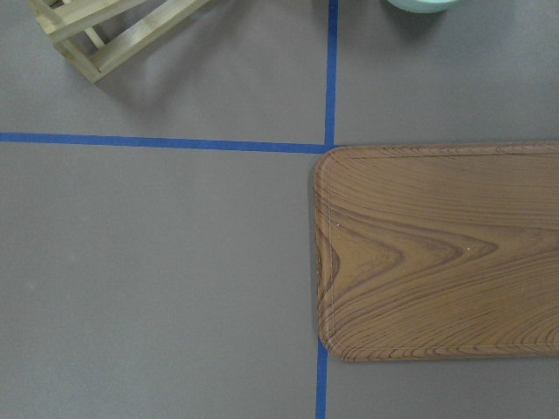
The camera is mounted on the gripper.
Check: point 536,151 nearer than 1000 mm to camera? (Y/N)
Y
Please tell me the depth of point 94,275 as seen from the camera.
420 mm
From the camera, how far is point 198,278?
419 mm
Depth reading at point 386,211?
412 mm
Range to point 164,388?
410 mm
